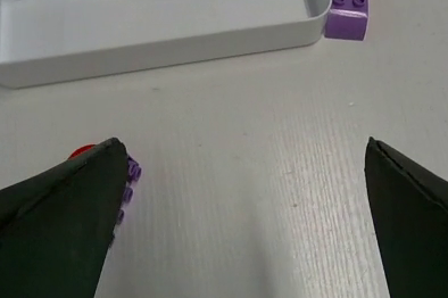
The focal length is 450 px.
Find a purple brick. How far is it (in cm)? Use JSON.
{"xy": [349, 5], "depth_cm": 35.7}
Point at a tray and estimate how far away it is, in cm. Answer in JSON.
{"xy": [151, 49], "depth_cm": 32.8}
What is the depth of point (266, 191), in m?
0.324
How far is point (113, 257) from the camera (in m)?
0.307
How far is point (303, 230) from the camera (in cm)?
31.5
